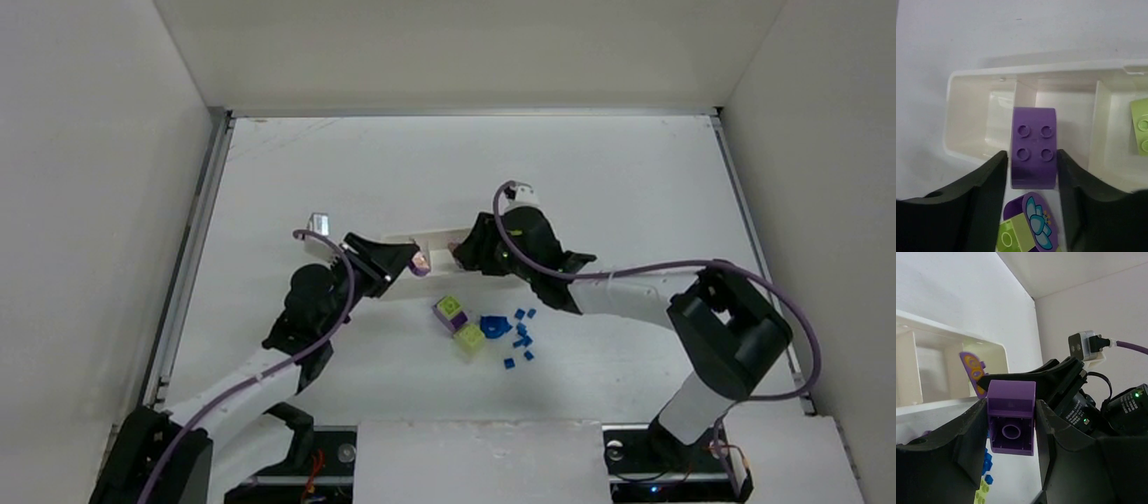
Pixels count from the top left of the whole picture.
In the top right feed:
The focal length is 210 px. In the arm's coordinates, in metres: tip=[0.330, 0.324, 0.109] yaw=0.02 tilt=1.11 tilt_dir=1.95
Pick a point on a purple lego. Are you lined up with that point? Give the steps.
Purple lego: pixel (1033, 139)
Where the gripper would land, going straight down: (1032, 154)
Gap right in the picture ≈ 0.005 m
Gap up in the picture ≈ 0.011 m
Picture right, in the arm's axes = (cos(yaw), sin(yaw)) = (cos(0.02), sin(0.02)) = (1.000, 0.020)
Picture up, in the arm's axes = (-sin(yaw), cos(yaw)) = (-0.020, 1.000)
Move = gap right × picture right + gap up × picture up = 0.005 × (1.000, 0.020) + 0.011 × (-0.020, 1.000) = (0.005, 0.011) m
Target = tip + move = (0.330, 0.324) + (0.005, 0.011) = (0.335, 0.335) m
Length of the move = √(0.005² + 0.011²) = 0.012 m
Lined up (within 0.02 m)? 0.012 < 0.02, so yes
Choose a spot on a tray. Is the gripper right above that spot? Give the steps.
Tray: pixel (970, 84)
Where the gripper would land, going straight down: (1032, 154)
Gap right in the picture ≈ -0.124 m
Gap up in the picture ≈ 0.088 m
Picture right, in the arm's axes = (cos(yaw), sin(yaw)) = (cos(0.02), sin(0.02)) = (1.000, 0.020)
Picture up, in the arm's axes = (-sin(yaw), cos(yaw)) = (-0.020, 1.000)
Move = gap right × picture right + gap up × picture up = -0.124 × (1.000, 0.020) + 0.088 × (-0.020, 1.000) = (-0.126, 0.086) m
Target = tip + move = (0.330, 0.324) + (-0.126, 0.086) = (0.204, 0.410) m
Length of the move = √((-0.126)² + 0.086²) = 0.153 m
Lined up (within 0.02 m)? 0.153 ≥ 0.02, so no
